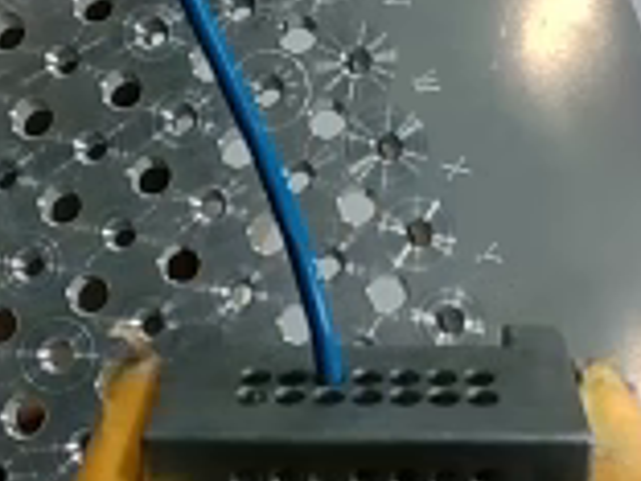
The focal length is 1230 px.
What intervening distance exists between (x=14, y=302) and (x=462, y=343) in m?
0.094

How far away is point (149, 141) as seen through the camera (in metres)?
0.265

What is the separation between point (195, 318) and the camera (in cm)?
26.1

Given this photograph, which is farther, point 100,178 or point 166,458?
point 100,178

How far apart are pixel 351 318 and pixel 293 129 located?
43 millimetres

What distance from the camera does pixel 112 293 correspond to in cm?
26.1

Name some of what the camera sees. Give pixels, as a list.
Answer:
- black connector [363,396]
- blue cable [219,55]

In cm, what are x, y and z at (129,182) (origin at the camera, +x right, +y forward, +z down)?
(-4.1, 26.5, -1.2)

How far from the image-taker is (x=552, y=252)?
0.264 metres

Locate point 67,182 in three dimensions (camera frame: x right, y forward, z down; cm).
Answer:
(-5.4, 26.4, -1.2)

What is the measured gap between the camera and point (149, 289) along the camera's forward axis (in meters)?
0.261

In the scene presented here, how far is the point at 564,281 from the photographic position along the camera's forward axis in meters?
0.263

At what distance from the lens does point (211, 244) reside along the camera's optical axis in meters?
0.263

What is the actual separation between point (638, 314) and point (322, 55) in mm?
88

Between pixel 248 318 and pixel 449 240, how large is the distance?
1.81 inches

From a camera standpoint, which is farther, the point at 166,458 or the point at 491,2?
the point at 491,2

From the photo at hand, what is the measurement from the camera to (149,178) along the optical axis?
270mm
